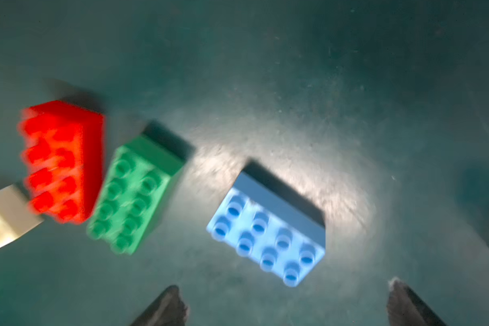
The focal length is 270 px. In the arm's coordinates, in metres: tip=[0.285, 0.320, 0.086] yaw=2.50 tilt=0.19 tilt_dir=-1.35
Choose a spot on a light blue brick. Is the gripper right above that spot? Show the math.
Light blue brick: pixel (269, 232)
Spot straight below the gripper: (294, 193)
Offset right in the picture ≈ -0.012 m
Offset up in the picture ≈ -0.013 m
Picture right, in the arm's axes = (cos(yaw), sin(yaw)) = (cos(2.50), sin(2.50)) = (-0.801, 0.598)
Picture up, in the arm's axes = (-sin(yaw), cos(yaw)) = (-0.598, -0.801)
Move = offset right × picture right + offset up × picture up = -0.012 × (-0.801, 0.598) + (-0.013) × (-0.598, -0.801) = (0.017, 0.003) m
Goal = tip + move = (0.285, 0.320) + (0.017, 0.003) = (0.302, 0.323) m
Distance to move = √(0.017² + 0.003²) = 0.017 m
Lined up (within 0.02 m)? 0.017 < 0.02, so yes
